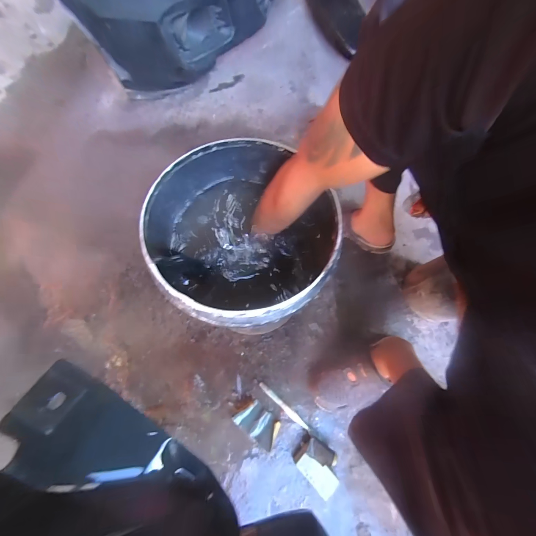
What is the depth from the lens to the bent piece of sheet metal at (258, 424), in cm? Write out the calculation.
Opposite edges: (234, 404), (273, 441)
True size across the view ≈ 12.8 cm
Size in pixels = √((273 − 234)² + (441 − 404)²) = 54 px
Focal length ≈ 250 px
Depth = focal length × true size ÷ size in pixels = 250 × 12.8 ÷ 54 = 59.3 cm
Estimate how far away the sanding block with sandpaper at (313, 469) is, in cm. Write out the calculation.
Opposite edges: (299, 440), (337, 486)
True size across the view ≈ 13.5 cm
Size in pixels = √((337 − 299)² + (486 − 440)²) = 60 px
Depth = focal length × true size ÷ size in pixels = 250 × 13.5 ÷ 60 = 56.2 cm
